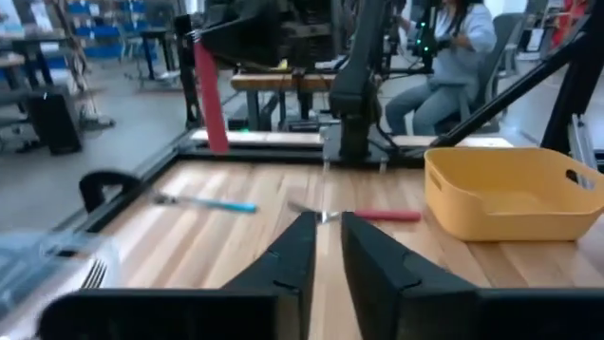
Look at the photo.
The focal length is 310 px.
Looking at this photo, what's the depth of the spot at pixel (46,99)? Answer: 284.1 centimeters
Tell me how far into the scene the spot at pixel (326,236) sits, measured from the camera. Answer: 41.6 centimeters
Would you say the spot at pixel (579,275) is behind the spot at pixel (348,119), depth-wise, from the camera's view? Yes or no? Answer: no
Find the distance between the spot at pixel (123,150) and the camera. Answer: 306.5 centimeters
Give me the depth of the spot at pixel (79,250). Answer: 30.9 centimeters
What's the distance to the spot at pixel (38,169) from the camera position? Answer: 269.0 centimeters
Work out how far the spot at pixel (46,99) is from the spot at pixel (348,119). Answer: 339.2 centimeters
